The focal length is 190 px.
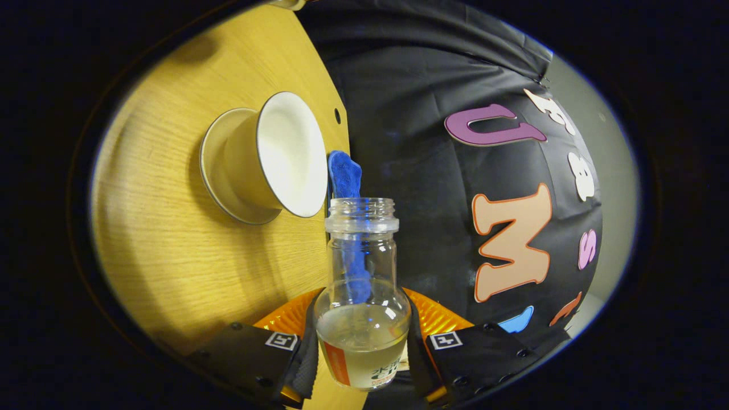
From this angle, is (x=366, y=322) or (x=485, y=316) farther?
(x=485, y=316)

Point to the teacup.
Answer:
(285, 154)

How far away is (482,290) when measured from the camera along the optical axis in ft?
1.41

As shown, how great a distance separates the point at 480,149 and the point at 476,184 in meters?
0.13

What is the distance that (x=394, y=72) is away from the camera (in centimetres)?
45.8

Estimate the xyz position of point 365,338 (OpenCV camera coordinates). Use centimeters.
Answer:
(0.0, 8.1, 7.7)

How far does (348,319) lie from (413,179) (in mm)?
507

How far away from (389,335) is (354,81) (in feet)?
2.28

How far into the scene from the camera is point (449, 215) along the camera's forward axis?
0.50 metres

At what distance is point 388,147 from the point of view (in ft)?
1.76

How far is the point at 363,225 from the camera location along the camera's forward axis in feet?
0.31

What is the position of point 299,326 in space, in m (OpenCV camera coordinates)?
(-0.037, 0.073, 0.077)

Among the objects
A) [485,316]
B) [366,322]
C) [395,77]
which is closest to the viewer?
[366,322]

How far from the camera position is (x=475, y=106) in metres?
0.51

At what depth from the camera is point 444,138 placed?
49.3cm

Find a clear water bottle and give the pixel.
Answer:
(361, 273)

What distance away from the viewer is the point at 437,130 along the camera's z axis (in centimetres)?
49.5

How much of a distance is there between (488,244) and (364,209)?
0.52m

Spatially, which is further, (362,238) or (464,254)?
(464,254)
